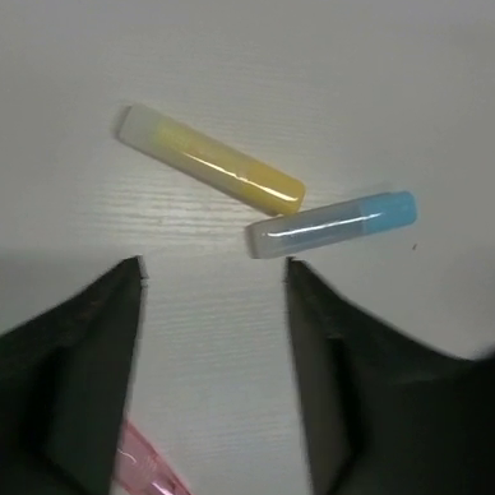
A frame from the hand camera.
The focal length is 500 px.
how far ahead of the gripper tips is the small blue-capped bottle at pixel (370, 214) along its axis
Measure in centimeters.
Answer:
12.6
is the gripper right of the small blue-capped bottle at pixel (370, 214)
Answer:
nope
